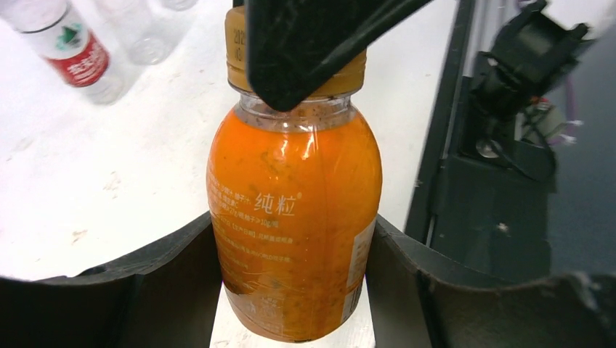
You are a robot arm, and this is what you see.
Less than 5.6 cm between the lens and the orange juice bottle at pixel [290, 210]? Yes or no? No
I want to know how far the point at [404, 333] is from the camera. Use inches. Maybe 3.3 in.
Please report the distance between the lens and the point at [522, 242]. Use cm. It's roughly 36.5 cm from the lens.
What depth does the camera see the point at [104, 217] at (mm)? 365 mm, roughly.
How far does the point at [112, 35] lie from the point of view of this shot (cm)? I'd say 49.1 cm.
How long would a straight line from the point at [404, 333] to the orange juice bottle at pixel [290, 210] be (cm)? roughly 4.5 cm
